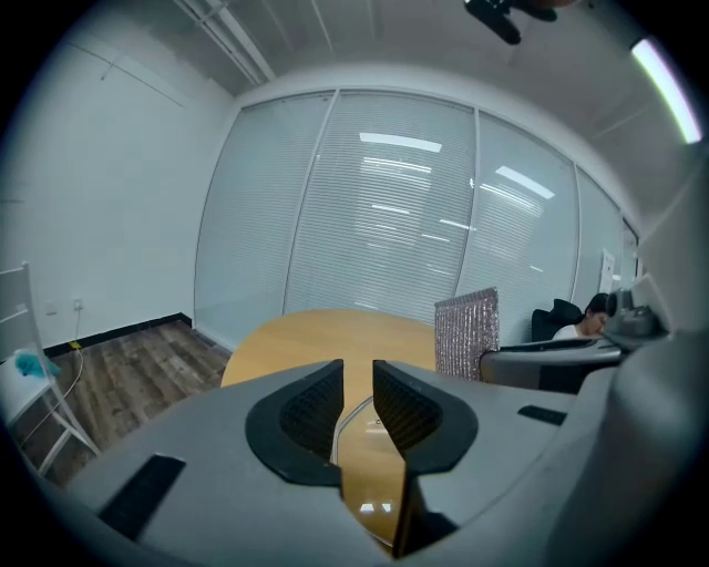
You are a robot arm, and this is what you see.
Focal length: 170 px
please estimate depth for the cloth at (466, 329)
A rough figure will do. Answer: 13 cm.
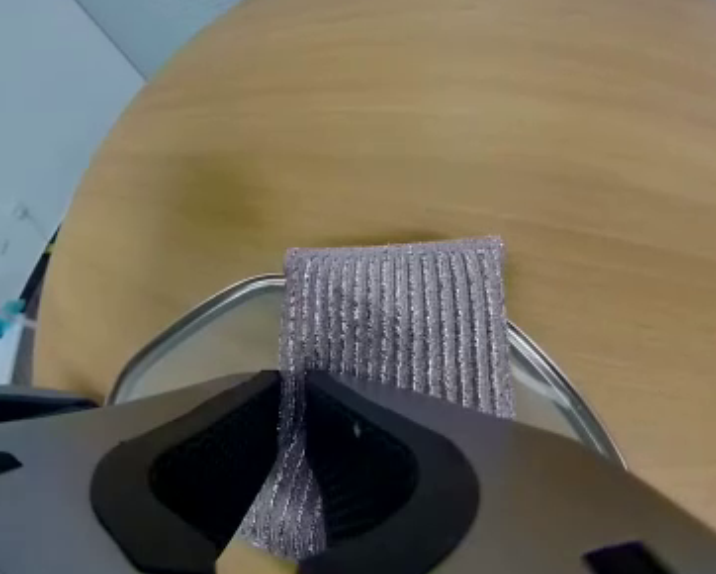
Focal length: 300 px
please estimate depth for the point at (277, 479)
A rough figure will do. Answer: 11 cm.
